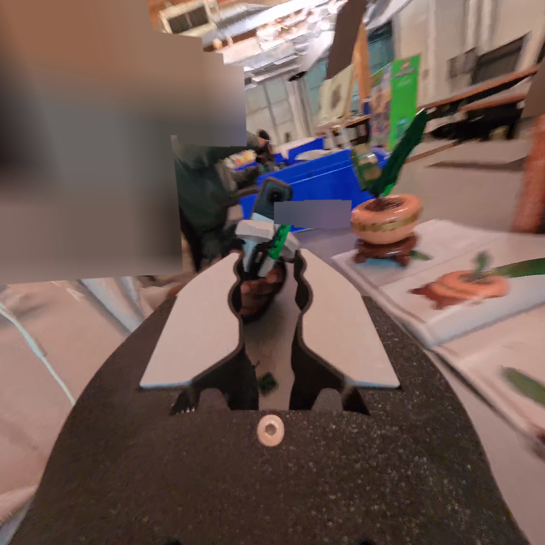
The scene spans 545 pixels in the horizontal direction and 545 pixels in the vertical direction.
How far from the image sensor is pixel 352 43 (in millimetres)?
912

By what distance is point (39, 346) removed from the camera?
0.161 m

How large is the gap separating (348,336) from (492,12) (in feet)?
21.617

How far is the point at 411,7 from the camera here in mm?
4372

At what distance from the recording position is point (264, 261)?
0.769 ft

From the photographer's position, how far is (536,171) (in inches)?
9.32

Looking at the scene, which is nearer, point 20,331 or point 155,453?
point 155,453

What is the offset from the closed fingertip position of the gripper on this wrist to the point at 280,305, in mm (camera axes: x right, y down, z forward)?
(11, 54, 158)

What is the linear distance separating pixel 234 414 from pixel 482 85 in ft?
9.449

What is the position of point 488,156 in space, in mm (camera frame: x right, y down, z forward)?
(511, -275, 542)

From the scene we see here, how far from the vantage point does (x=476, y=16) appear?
3.852 meters

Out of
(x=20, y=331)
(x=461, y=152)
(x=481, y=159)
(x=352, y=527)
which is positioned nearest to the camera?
(x=352, y=527)

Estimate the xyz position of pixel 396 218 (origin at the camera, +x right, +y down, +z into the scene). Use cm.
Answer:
(14.2, -6.2, 26.2)

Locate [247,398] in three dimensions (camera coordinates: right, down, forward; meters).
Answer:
(-0.021, 0.109, 0.197)

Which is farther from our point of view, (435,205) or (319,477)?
(435,205)

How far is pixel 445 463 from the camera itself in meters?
0.048

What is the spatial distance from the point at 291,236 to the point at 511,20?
6156mm

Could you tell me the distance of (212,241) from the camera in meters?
1.044

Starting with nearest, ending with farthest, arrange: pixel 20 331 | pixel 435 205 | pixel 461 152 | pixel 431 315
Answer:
pixel 20 331 < pixel 431 315 < pixel 435 205 < pixel 461 152

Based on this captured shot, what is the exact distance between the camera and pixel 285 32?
4.581 metres

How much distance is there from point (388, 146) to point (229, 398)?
3.244ft

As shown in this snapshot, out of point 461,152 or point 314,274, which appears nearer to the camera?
point 314,274

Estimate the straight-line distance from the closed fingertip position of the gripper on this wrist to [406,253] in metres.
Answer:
0.222

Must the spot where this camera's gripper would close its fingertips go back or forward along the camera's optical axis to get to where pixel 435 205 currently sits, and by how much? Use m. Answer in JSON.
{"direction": "forward", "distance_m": 0.268}

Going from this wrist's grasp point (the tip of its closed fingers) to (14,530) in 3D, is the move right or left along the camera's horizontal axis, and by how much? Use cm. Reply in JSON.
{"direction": "left", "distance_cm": 12.0}

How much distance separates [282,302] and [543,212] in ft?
0.988

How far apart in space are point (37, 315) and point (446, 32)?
6.861m
